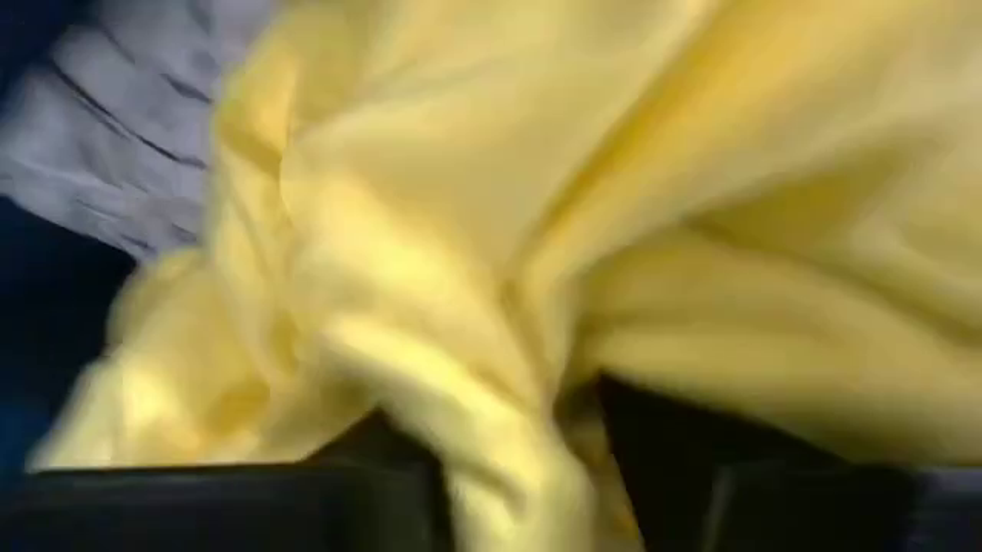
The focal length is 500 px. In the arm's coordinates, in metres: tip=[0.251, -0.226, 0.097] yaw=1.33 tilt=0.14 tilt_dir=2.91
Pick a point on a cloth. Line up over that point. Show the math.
Cloth: pixel (550, 192)
Going straight down, the gripper lands at: (547, 363)
Error right in the image ≈ -0.002 m
Error up in the image ≈ 0.038 m
Image right, in the arm's axes = (cos(yaw), sin(yaw)) = (cos(1.33), sin(1.33)) = (0.238, 0.971)
Image up, in the arm's axes = (-sin(yaw), cos(yaw)) = (-0.971, 0.238)
Move = error right × image right + error up × image up = -0.002 × (0.238, 0.971) + 0.038 × (-0.971, 0.238) = (-0.037, 0.007) m
Goal = tip + move = (0.251, -0.226) + (-0.037, 0.007) = (0.214, -0.219) m
Distance to move = √((-0.037)² + 0.007²) = 0.038 m
Lined up before moving (within 0.02 m)? 0.038 ≥ 0.02, so no
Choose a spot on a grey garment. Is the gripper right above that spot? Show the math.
Grey garment: pixel (103, 129)
Going straight down, the gripper lands at: (547, 363)
Error right in the image ≈ -0.129 m
Error up in the image ≈ 0.053 m
Image right, in the arm's axes = (cos(yaw), sin(yaw)) = (cos(1.33), sin(1.33)) = (0.238, 0.971)
Image up, in the arm's axes = (-sin(yaw), cos(yaw)) = (-0.971, 0.238)
Move = error right × image right + error up × image up = -0.129 × (0.238, 0.971) + 0.053 × (-0.971, 0.238) = (-0.082, -0.113) m
Goal = tip + move = (0.251, -0.226) + (-0.082, -0.113) = (0.169, -0.339) m
Distance to move = √((-0.082)² + (-0.113)²) = 0.140 m
Lined up (within 0.02 m)? 0.140 ≥ 0.02, so no
